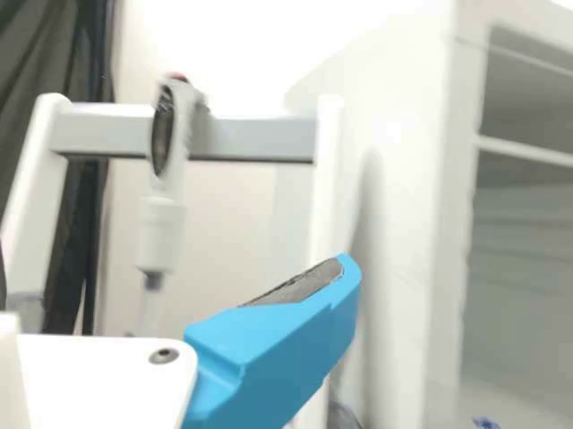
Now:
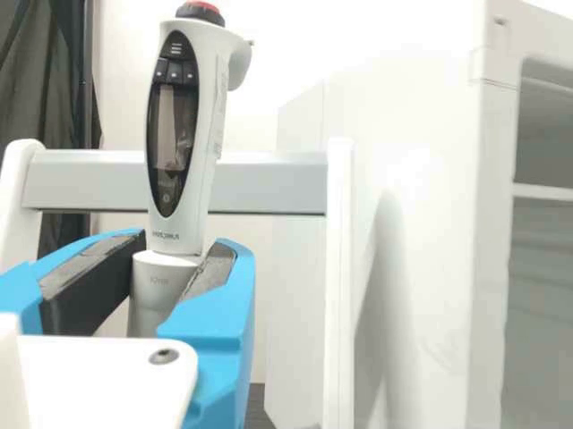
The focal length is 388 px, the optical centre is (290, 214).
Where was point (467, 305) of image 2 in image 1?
[432, 232]
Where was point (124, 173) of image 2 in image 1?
[139, 123]
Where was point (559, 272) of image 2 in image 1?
[540, 246]
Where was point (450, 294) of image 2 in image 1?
[419, 226]
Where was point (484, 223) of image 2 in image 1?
[449, 162]
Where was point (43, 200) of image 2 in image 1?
[66, 145]
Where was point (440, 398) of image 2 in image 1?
[408, 319]
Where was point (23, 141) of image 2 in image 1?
[53, 95]
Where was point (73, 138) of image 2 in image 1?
hidden
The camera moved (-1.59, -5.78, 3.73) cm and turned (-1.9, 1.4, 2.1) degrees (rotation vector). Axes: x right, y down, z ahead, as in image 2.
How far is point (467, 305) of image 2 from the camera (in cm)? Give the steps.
Same point in image 1: (432, 232)
Lens distortion: small
With the camera's turn undone = (432, 232) rotated by (1.9, -1.4, -2.1) degrees = (422, 214)
Parallax in y = 214 - 305 = -91 px
Pixels from centre = 214 - 214 = 0 px
Depth = (focal length * move down - pixels from centre * move ahead) / parallax = (388 * (-5.78) - 0 * 3.73) / (-91) = (-2242.64 - 0) / (-91) = -2242.64 / (-91) = 24.6 cm
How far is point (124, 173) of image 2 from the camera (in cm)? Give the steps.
Same point in image 1: (139, 123)
Lens distortion: small
With the camera's turn undone = (139, 123) rotated by (1.9, -1.4, -2.1) degrees = (123, 114)
Parallax in y = 114 - 173 = -59 px
Pixels from centre = 114 - 214 = -100 px
Depth = (focal length * move down - pixels from centre * move ahead) / parallax = (388 * (-5.78) - (-100) * 3.73) / (-59) = (-2242.64 - (-373)) / (-59) = -1869.64 / (-59) = 31.7 cm
